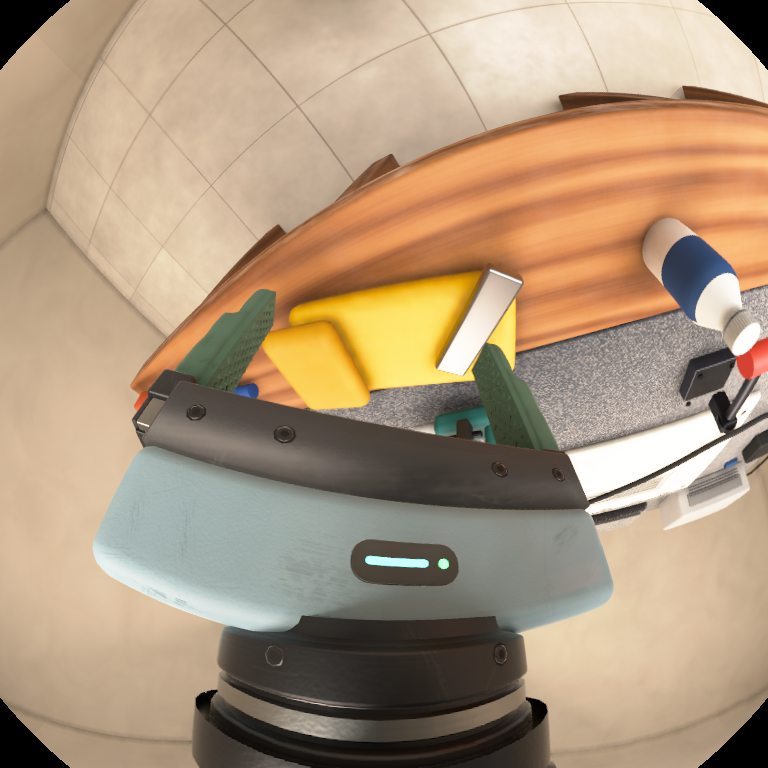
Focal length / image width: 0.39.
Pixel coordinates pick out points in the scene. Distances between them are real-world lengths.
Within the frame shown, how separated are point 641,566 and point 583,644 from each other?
2.355 ft

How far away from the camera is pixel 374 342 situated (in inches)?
12.19

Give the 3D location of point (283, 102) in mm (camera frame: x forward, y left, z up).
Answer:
(590, 309, 865)

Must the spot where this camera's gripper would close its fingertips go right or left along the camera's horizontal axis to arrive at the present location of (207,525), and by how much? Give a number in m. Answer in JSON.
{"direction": "left", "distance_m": 0.027}

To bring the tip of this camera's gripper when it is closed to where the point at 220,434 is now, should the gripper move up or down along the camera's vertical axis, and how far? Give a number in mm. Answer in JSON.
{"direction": "down", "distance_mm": 37}

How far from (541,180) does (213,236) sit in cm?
124.6

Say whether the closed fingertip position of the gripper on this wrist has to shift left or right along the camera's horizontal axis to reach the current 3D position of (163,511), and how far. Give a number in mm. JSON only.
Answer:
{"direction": "left", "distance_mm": 35}

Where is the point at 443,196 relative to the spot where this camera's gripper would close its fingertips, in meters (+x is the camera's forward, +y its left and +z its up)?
(0.062, -0.051, 0.129)

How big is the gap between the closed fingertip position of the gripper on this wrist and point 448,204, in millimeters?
152

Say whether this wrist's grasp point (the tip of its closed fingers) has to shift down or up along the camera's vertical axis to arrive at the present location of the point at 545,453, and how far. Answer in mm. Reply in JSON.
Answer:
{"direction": "down", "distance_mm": 47}

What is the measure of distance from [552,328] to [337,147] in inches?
33.93

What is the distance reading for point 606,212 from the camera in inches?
7.25

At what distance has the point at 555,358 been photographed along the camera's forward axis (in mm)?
335

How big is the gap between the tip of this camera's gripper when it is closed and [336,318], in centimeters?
15.3

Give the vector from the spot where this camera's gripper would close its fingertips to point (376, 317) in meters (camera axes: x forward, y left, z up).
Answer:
(0.133, 0.006, 0.037)

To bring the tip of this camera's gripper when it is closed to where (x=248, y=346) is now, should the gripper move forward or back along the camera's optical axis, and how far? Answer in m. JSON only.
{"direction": "back", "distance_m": 0.037}

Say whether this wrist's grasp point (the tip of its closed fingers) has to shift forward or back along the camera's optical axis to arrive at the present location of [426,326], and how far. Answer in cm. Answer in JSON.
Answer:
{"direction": "forward", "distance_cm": 13.3}

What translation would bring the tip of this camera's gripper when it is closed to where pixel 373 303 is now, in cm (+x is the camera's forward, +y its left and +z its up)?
(12.5, 0.8, 4.9)

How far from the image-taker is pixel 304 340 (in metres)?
0.282

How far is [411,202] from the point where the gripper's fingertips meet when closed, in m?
0.147
